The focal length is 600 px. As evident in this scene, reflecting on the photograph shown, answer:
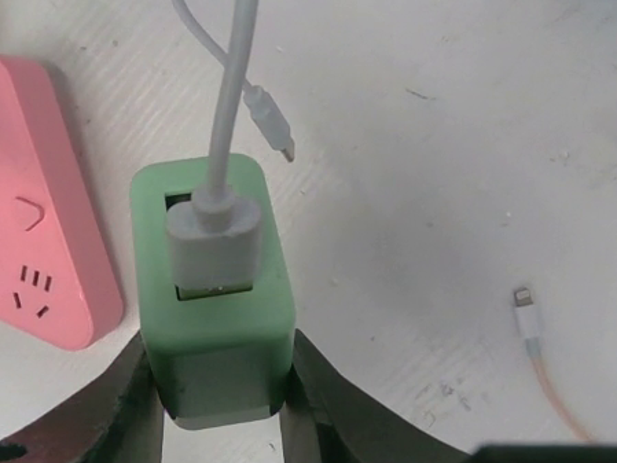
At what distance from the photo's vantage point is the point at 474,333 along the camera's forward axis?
27.1 centimetres

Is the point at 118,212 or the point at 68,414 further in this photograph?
the point at 118,212

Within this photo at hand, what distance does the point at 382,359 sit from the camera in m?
0.274

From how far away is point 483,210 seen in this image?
0.889 ft

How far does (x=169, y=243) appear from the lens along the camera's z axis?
0.093 m

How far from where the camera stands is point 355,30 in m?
0.275

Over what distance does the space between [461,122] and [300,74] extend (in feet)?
0.243

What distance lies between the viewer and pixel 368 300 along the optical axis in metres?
0.274

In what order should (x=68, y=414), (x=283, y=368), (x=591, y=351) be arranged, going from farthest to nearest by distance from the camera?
(x=591, y=351)
(x=283, y=368)
(x=68, y=414)

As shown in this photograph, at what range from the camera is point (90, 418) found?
82 mm

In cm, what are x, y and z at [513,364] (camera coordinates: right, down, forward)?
(8.8, 5.9, 27.0)

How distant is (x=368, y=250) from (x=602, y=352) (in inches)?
4.22

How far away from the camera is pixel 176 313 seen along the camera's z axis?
9.8 centimetres

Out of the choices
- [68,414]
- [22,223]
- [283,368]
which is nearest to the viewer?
[68,414]

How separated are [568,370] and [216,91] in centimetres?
20.0

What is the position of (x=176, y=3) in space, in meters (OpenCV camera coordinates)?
(-0.063, -0.106, 0.278)

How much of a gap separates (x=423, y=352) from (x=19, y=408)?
0.674ft

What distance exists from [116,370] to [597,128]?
0.234m

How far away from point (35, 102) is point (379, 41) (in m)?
0.154

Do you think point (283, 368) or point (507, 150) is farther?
point (507, 150)

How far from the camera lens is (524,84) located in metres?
0.269

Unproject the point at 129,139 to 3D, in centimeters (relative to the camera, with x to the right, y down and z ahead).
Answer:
(-8.7, -4.5, 28.2)

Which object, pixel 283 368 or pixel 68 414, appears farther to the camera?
pixel 283 368
